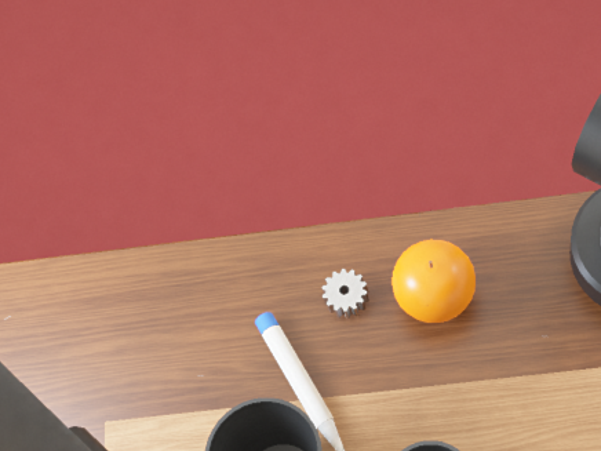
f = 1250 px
Find the distance between the marker near column 299, row 379 and the camera. Report lengths in inches. Round it. -> Close to 39 inches.
In terms of distance to the camera, which is greater: the surface at column 142, row 19 or the gear near column 342, row 287? -> The surface at column 142, row 19, by depth.
Looking at this photo, is the surface at column 286, row 345 farther from the camera than the surface at column 75, row 222? Reply YES or NO. -> NO.
i need the depth for the surface at column 443, row 254
Report lengths in inches. Round it. -> Around 39 inches.
Estimate the camera's range to the surface at column 590, row 400. Report lengths in inches. Round it. -> Depth: 38 inches.
What's the camera depth reading for the surface at column 323, row 426 (inches)? Round it. -> It's about 39 inches away.
depth of the surface at column 423, row 251
Report lengths in inches. Round it. -> I'd estimate 39 inches.
Measure the gear near column 342, row 287 to the marker near column 299, row 379, straight line. Report lengths in inches. Round it. -> That's roughly 3 inches.
